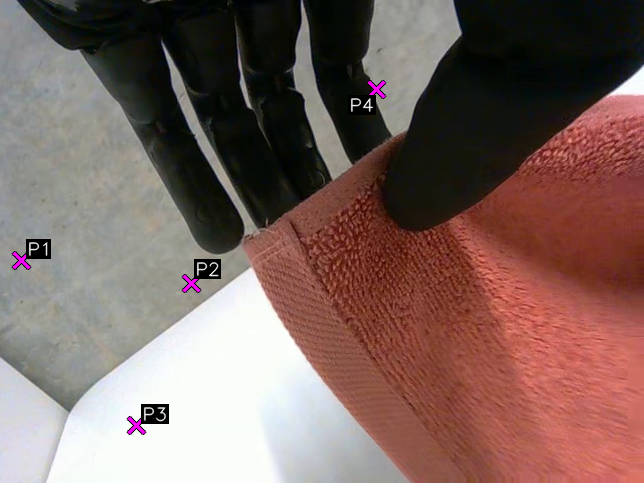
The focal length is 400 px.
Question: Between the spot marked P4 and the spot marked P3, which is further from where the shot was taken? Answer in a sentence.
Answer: The spot marked P4 is further.

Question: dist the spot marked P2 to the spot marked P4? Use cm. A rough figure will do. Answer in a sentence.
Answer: My estimate is 43 cm.

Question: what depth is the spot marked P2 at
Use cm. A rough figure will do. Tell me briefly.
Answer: Around 60 cm.

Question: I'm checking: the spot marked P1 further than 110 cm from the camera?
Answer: no

